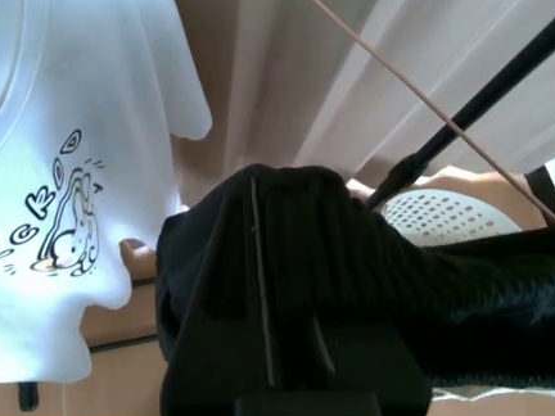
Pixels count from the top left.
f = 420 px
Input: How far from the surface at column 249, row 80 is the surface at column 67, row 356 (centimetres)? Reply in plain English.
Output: Going straight from the surface at column 67, row 356 to the surface at column 249, row 80 covers 58.5 cm.
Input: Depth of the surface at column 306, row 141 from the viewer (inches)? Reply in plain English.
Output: The camera is separated from the surface at column 306, row 141 by 37.4 in.
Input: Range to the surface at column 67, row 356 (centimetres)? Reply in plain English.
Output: The surface at column 67, row 356 has a depth from the camera of 72.4 cm.
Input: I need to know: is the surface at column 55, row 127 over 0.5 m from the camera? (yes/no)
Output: no
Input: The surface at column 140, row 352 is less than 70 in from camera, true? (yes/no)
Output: yes
